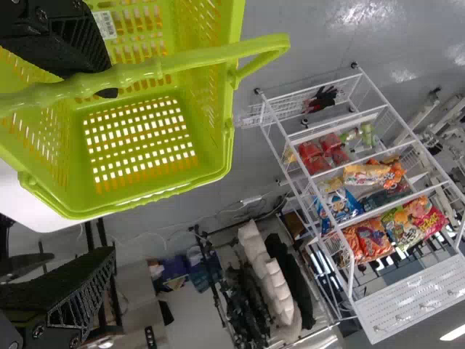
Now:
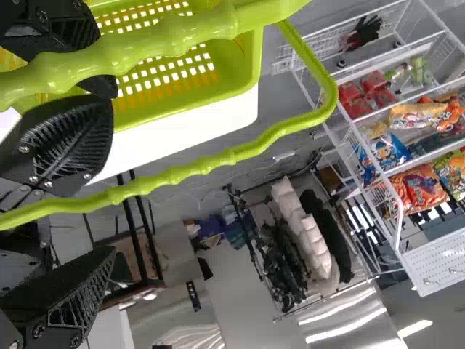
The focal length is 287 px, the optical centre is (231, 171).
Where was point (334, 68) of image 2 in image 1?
[298, 126]
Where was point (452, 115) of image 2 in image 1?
[395, 175]
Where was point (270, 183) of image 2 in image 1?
[237, 226]
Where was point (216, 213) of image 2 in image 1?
[182, 254]
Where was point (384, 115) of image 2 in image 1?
[339, 173]
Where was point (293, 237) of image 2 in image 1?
[257, 281]
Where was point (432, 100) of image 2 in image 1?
[378, 162]
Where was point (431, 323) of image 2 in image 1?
out of view
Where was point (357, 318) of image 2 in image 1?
out of view
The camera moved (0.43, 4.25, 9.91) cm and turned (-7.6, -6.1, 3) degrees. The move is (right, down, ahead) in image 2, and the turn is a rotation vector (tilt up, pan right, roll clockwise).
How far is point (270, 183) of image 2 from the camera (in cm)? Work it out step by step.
In image 1: (237, 226)
Lens distortion: small
With the camera's turn undone = (237, 226) rotated by (7.6, 6.1, -3) degrees = (269, 186)
Disparity in y = 186 - 183 = 3 px, too small to triangulate
Depth by eye ≈ 378.0 cm
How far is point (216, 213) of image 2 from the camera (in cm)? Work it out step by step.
In image 1: (182, 254)
Lens distortion: small
With the camera's turn undone = (182, 254) rotated by (7.6, 6.1, -3) degrees = (217, 215)
Disparity in y = 215 - 213 = 2 px, too small to triangulate
Depth by eye ≈ 423.3 cm
